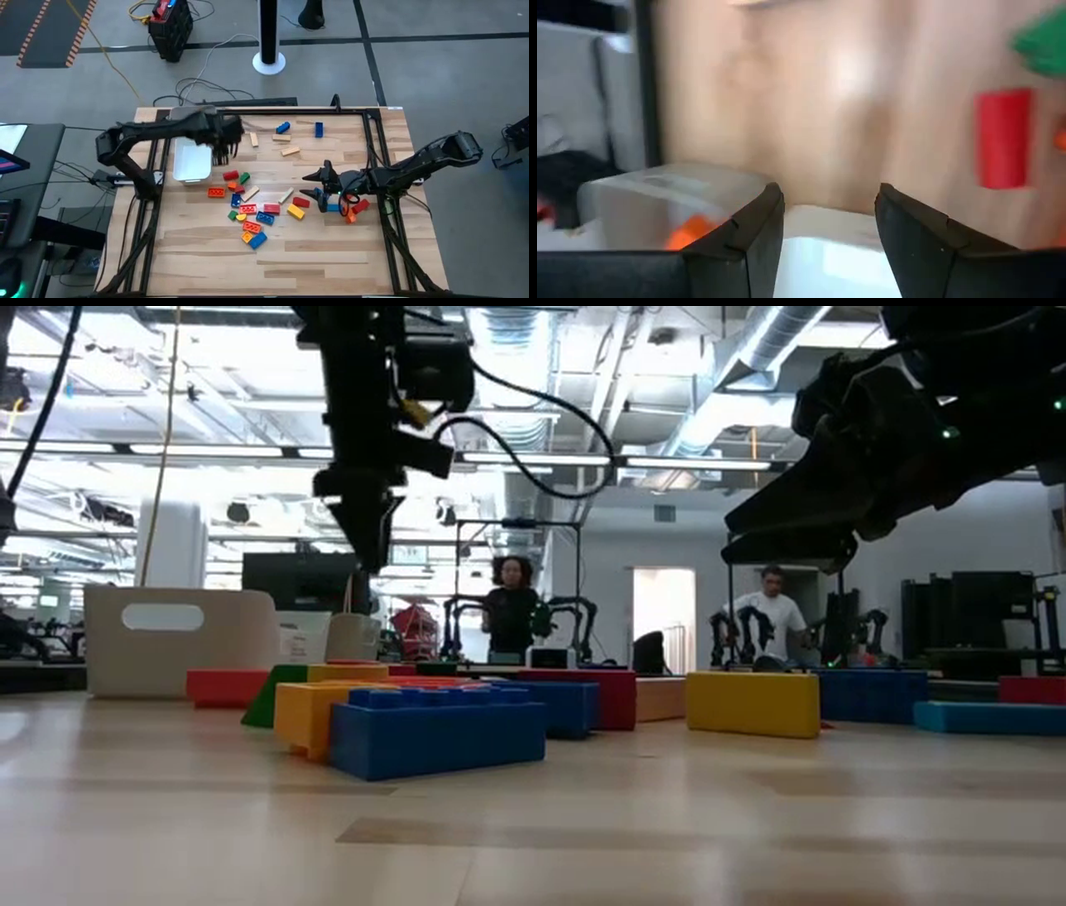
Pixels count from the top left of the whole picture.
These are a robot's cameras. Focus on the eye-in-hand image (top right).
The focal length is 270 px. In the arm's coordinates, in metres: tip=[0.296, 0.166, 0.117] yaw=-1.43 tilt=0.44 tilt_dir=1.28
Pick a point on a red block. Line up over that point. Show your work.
Red block: pixel (1002, 136)
Where the gripper would land: (872, 153)
Gap right in the image ≈ 0.079 m
Gap up in the image ≈ 0.018 m
Image right, in the arm's axes = (cos(yaw), sin(yaw)) = (cos(-1.43), sin(-1.43)) = (0.140, -0.990)
Image up, in the arm's axes = (-sin(yaw), cos(yaw)) = (0.990, 0.140)
Move = gap right × image right + gap up × image up = 0.079 × (0.140, -0.990) + 0.018 × (0.990, 0.140) = (0.029, -0.076) m
New position = tip + move = (0.296, 0.166) + (0.029, -0.076) = (0.325, 0.090) m
Length of the move = √(0.029² + (-0.076)²) = 0.081 m
Lined up already (within 0.02 m)? 0.081 ≥ 0.02, so no
